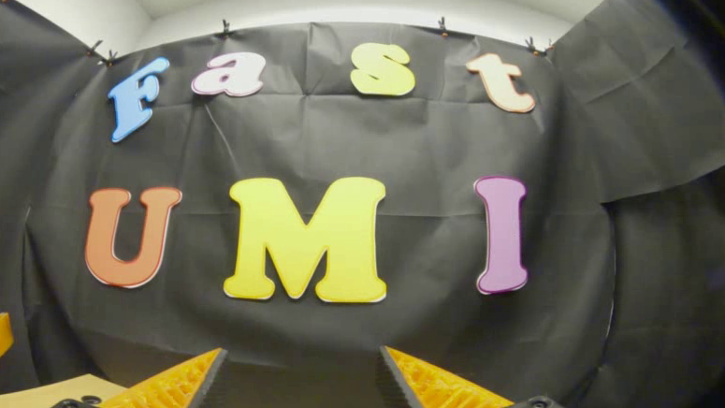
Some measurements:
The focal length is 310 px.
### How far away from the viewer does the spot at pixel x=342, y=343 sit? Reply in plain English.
The spot at pixel x=342, y=343 is at a depth of 63.8 centimetres.

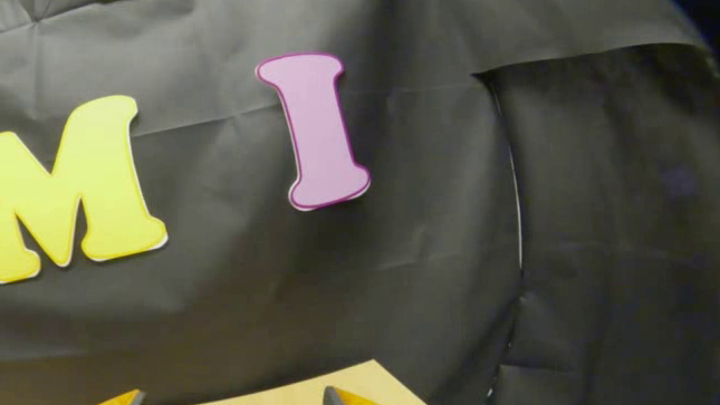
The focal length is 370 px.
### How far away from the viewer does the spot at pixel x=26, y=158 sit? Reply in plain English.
The spot at pixel x=26, y=158 is at a depth of 45.6 centimetres.

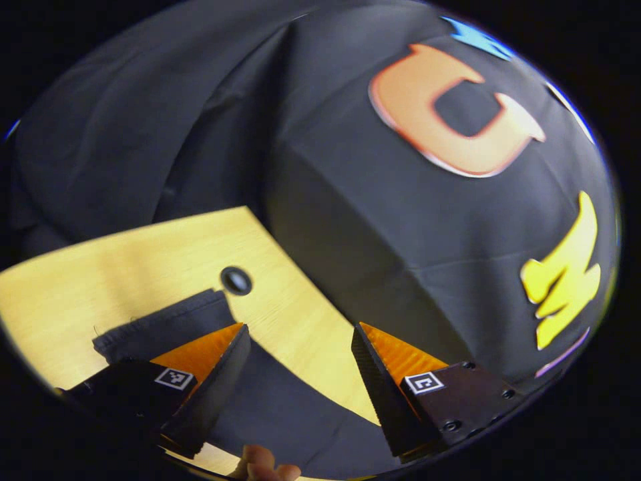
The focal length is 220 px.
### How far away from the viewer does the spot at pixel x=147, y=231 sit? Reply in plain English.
The spot at pixel x=147, y=231 is at a depth of 23.6 centimetres.

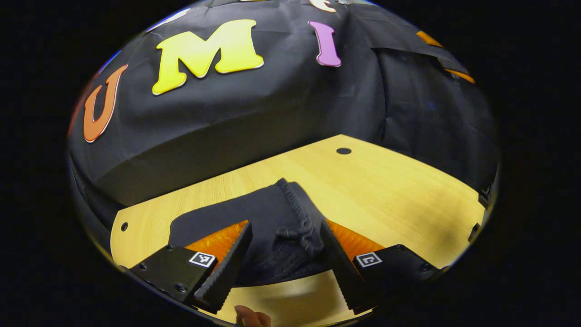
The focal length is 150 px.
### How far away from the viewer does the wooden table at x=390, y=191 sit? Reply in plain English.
The wooden table at x=390, y=191 is at a depth of 23.6 centimetres.

